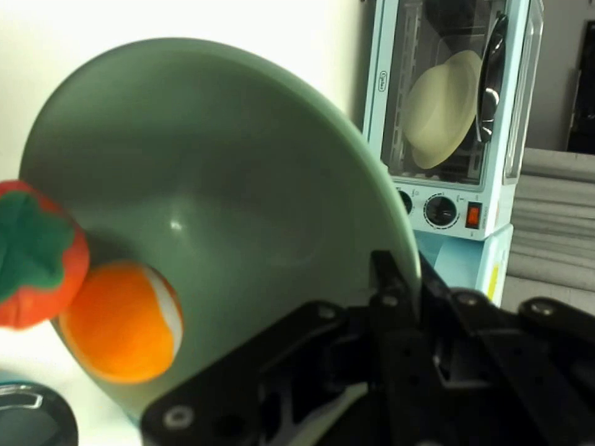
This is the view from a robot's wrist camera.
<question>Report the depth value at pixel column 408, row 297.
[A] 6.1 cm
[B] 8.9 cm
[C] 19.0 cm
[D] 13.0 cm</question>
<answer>D</answer>
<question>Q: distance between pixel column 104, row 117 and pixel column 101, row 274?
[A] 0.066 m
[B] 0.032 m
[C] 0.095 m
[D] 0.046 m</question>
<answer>A</answer>
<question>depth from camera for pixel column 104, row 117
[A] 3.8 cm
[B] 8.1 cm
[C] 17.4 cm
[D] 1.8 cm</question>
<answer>C</answer>
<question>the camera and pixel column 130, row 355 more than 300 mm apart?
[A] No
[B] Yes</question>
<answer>A</answer>
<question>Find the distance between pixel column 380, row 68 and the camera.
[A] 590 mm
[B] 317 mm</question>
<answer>A</answer>
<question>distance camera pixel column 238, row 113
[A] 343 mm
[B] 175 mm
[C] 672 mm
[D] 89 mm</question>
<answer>B</answer>
